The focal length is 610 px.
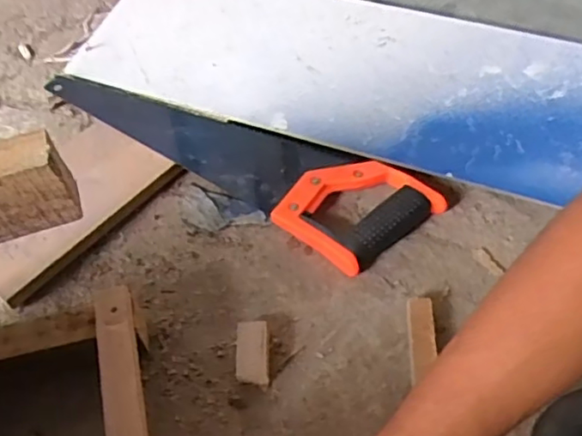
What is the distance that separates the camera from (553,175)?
0.594 meters

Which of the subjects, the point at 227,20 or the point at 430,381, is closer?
the point at 430,381

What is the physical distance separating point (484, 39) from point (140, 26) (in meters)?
0.401

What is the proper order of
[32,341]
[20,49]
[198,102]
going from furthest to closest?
[20,49] > [198,102] > [32,341]

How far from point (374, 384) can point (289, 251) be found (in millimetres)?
148

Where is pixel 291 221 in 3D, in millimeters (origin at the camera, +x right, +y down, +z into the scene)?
(0, 3, 576)

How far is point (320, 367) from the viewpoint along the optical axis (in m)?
0.511

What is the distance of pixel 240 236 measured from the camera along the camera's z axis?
23.19 inches

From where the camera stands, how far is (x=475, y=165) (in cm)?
60.4

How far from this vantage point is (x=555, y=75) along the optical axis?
664 mm

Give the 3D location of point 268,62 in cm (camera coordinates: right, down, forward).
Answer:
(-2.6, -17.5, 68.5)

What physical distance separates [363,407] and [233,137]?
0.303 metres

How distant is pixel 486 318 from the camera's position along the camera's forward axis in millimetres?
362

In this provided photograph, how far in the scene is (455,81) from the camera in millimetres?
662

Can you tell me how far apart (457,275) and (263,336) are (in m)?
0.190

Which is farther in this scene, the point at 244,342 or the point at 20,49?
the point at 20,49

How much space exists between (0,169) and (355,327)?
31.8 centimetres

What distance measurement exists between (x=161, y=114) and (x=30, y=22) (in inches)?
10.59

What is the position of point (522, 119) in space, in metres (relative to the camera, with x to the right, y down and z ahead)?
(0.241, -0.102, 0.633)

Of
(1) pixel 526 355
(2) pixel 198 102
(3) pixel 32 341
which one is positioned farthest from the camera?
(2) pixel 198 102

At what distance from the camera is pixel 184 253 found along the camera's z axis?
0.577 m

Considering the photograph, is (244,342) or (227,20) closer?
(244,342)

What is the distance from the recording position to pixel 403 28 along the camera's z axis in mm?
709
